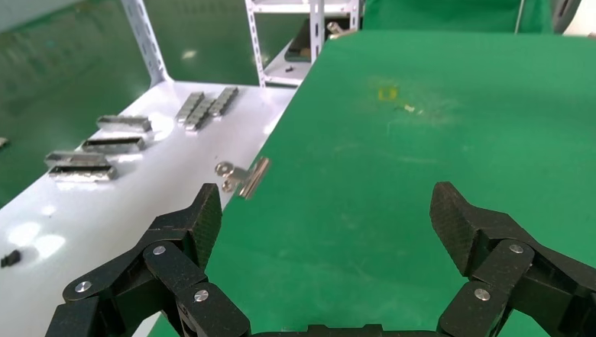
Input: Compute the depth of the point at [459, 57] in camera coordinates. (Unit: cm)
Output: 61.8 cm
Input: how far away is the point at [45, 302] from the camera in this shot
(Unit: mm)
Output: 431 mm
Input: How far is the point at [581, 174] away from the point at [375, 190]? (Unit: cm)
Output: 24.5 cm
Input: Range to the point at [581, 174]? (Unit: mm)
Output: 385 mm
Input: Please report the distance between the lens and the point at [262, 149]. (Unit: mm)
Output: 461 mm
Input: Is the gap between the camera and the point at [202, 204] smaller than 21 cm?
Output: yes
